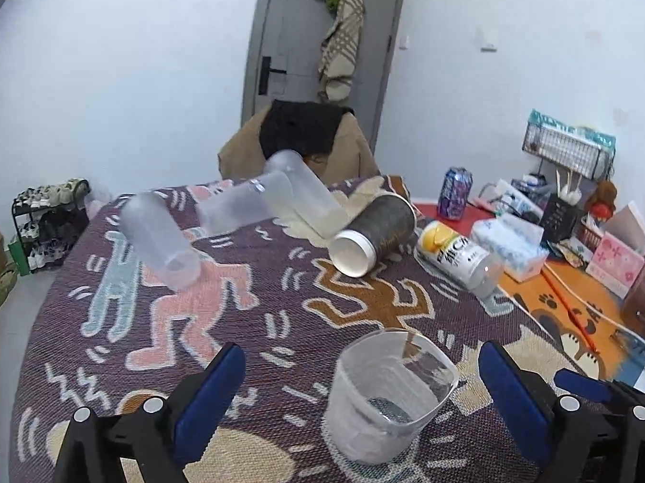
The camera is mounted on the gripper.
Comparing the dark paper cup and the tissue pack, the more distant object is the tissue pack.
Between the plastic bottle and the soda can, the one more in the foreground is the plastic bottle.
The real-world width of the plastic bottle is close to 6.3 cm.
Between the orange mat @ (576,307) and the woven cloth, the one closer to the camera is the woven cloth.
